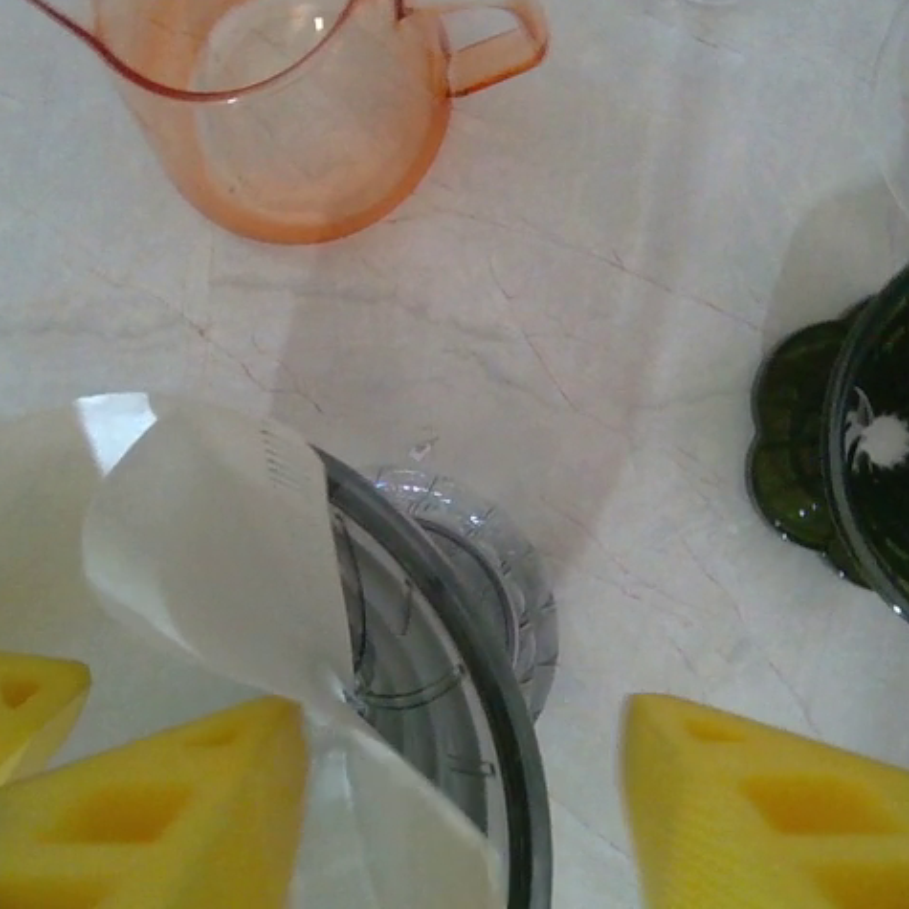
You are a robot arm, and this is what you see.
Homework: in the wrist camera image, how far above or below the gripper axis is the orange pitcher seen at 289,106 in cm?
Looks like 6.6 centimeters up.
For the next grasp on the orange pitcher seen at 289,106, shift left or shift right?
For the orange pitcher seen at 289,106, it's left.
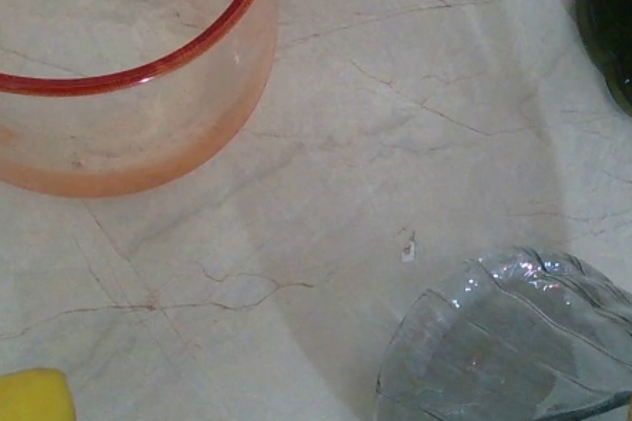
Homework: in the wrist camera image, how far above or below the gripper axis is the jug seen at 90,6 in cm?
Looks like 4.8 centimeters up.
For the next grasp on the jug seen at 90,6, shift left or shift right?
For the jug seen at 90,6, it's left.
